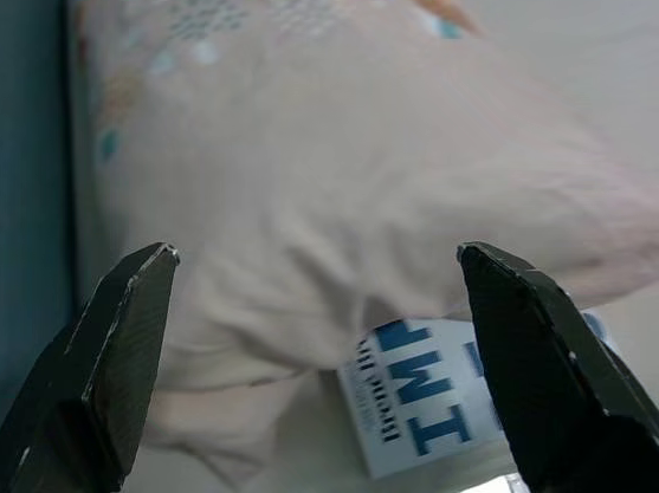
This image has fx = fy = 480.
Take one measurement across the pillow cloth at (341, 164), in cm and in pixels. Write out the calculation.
True span ≈ 34.7 cm
Endpoints: (104, 216), (571, 114)
Apparent span = √((571 − 104)² + (216 − 114)²) = 478 px
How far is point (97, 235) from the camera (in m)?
0.384
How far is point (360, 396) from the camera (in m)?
0.358
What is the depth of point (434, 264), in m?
0.292
